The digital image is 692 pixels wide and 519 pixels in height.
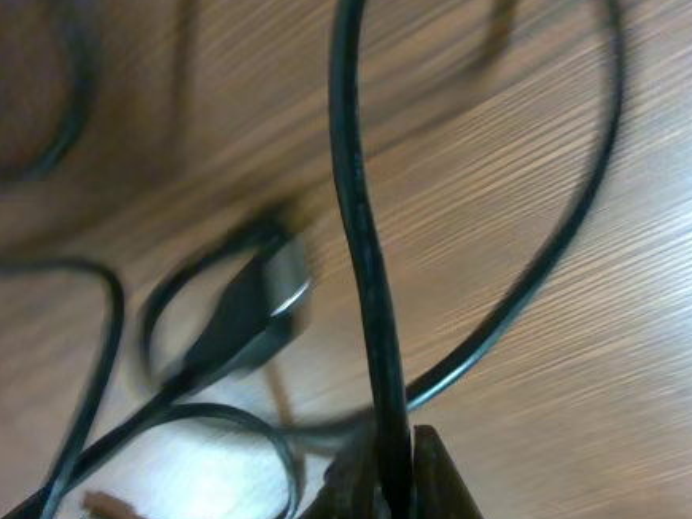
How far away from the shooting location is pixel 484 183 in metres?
0.17

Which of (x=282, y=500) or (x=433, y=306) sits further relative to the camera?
(x=282, y=500)

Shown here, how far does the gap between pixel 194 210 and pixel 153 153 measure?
25mm

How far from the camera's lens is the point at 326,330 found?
210mm

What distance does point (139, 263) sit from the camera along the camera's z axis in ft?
0.71

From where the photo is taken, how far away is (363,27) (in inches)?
6.39

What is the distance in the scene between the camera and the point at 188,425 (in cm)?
24.8

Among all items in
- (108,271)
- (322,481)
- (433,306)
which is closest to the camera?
(433,306)

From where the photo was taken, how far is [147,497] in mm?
275

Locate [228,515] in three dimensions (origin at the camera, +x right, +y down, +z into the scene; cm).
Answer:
(-5.9, 13.0, 26.8)

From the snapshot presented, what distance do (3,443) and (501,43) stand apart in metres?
0.30

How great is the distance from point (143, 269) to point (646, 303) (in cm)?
19.4

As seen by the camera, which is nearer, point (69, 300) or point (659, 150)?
point (659, 150)

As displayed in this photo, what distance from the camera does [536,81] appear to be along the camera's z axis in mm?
156

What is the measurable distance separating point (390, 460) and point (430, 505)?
14 millimetres

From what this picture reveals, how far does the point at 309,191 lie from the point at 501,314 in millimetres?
84

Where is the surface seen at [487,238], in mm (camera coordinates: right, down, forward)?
(50, -8, 179)

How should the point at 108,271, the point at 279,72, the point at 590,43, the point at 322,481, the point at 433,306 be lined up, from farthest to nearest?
the point at 322,481 > the point at 108,271 > the point at 433,306 > the point at 279,72 > the point at 590,43

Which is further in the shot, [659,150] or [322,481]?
[322,481]

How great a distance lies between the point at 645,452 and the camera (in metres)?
0.20

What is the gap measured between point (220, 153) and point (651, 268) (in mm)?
157

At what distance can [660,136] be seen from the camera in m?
0.15

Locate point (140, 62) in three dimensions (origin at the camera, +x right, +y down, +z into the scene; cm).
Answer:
(-6.9, -6.7, 18.4)
